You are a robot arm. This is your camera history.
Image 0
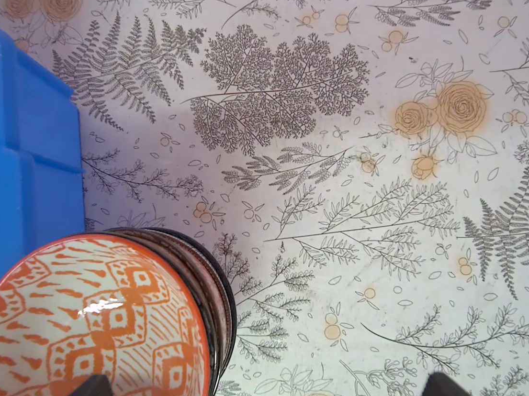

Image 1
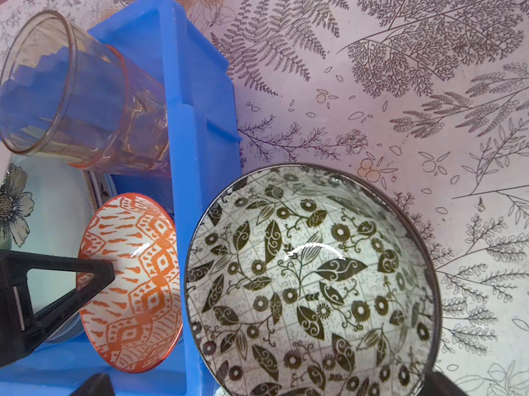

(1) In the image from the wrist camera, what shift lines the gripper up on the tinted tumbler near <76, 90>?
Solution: left by 0.10 meters, up by 0.06 meters
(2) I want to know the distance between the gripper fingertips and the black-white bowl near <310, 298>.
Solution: 0.10 meters
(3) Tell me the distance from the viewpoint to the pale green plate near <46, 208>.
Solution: 0.35 meters
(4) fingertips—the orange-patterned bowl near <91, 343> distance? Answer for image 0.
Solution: 0.15 meters
